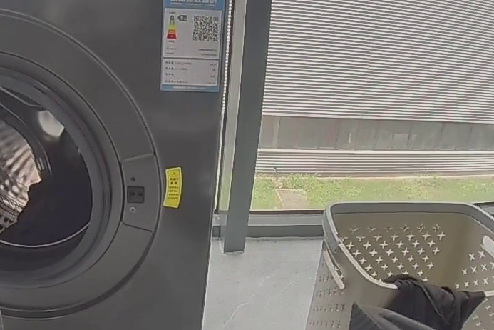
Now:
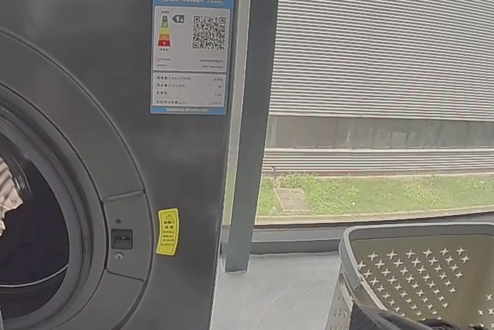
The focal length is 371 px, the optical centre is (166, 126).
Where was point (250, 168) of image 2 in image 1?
[246, 159]
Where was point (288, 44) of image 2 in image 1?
[291, 45]
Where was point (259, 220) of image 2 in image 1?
[255, 208]
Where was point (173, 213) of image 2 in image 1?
[177, 172]
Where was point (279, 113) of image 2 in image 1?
[280, 114]
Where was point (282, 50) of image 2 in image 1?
[285, 50]
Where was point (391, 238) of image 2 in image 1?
[371, 214]
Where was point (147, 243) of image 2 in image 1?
[156, 198]
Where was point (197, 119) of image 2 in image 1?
[197, 96]
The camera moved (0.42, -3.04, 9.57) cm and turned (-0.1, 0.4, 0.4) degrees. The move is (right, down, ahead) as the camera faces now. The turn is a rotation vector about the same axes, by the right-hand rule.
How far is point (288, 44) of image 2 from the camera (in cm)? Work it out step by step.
In image 1: (291, 45)
Lens distortion: small
Without the rotation = (291, 45) rotated by (0.1, -0.4, -0.4) degrees = (288, 44)
Disparity in x = 288 - 288 = 0 px, too small to triangulate
Depth ≈ 95.4 cm
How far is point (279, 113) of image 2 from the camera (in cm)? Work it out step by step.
In image 1: (280, 114)
Lens distortion: small
Without the rotation = (280, 114) rotated by (0.1, -0.4, -0.4) degrees = (277, 113)
Disparity in x = 277 - 279 = -2 px, too small to triangulate
Depth ≈ 101.4 cm
